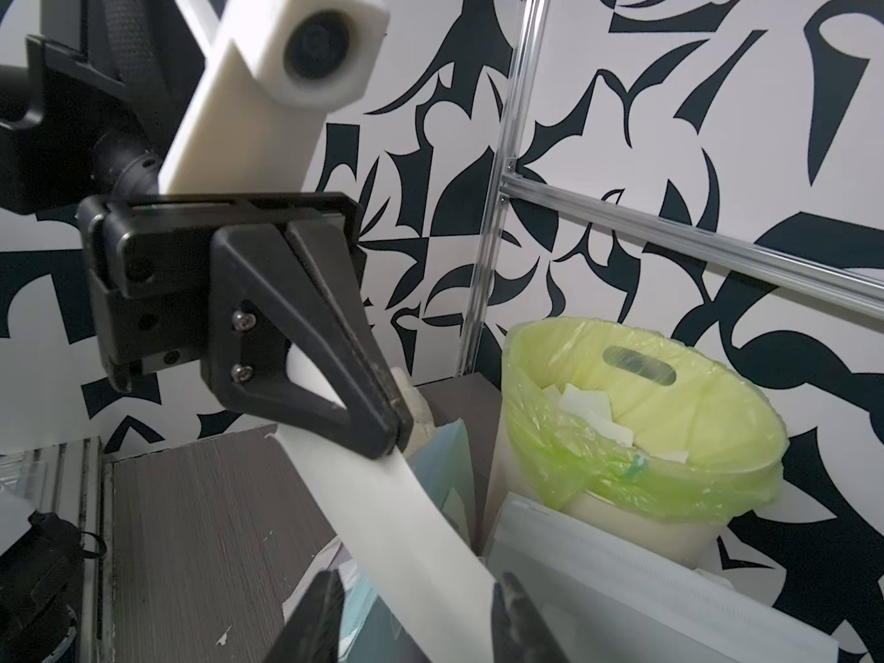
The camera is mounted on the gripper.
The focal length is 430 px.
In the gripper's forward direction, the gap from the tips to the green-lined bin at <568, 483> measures 21.6 cm.
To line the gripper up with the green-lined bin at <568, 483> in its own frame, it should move 11.6 cm to the right and 17.3 cm down.
